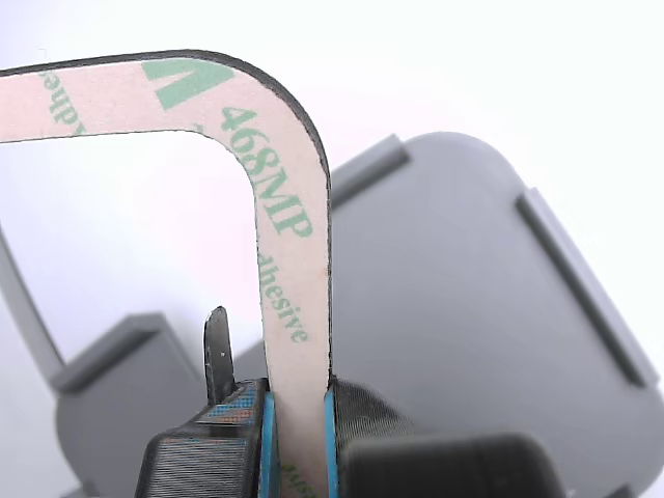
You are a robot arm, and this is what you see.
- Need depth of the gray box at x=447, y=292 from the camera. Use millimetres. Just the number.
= 279
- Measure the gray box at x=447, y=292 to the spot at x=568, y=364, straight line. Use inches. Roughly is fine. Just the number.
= 2
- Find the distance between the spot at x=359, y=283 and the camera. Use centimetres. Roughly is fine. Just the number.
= 29
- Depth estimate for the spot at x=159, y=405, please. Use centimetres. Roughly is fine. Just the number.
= 31
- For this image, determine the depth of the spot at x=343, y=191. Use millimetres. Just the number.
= 279
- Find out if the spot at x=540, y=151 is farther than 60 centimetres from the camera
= no
